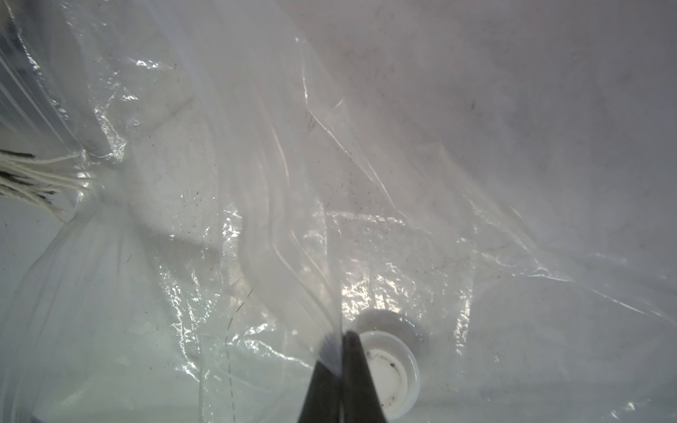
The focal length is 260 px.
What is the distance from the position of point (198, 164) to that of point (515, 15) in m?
0.227

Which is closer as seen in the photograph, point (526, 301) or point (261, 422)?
point (526, 301)

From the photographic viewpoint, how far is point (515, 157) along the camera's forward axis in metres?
0.155

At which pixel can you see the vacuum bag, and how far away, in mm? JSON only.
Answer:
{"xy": [213, 214], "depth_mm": 206}

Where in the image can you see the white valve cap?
(389, 371)

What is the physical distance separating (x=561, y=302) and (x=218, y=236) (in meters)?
0.244

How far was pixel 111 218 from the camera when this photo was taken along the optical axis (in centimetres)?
22.8

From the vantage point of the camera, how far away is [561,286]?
0.534ft

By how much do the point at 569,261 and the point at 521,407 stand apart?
3.96 inches

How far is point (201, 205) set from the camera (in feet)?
0.677

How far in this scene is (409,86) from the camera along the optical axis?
0.523 ft

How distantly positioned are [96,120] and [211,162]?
111mm

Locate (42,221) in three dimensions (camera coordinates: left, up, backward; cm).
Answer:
(28.4, -0.9, -24.7)

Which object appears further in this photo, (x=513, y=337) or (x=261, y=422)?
(x=261, y=422)

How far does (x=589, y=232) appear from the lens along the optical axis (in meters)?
0.155

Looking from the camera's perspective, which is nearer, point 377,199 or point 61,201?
point 377,199

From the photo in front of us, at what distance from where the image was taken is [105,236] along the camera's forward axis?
234 millimetres

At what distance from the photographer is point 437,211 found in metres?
0.169

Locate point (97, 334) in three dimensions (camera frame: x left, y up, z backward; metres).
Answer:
(0.237, -0.113, -0.258)
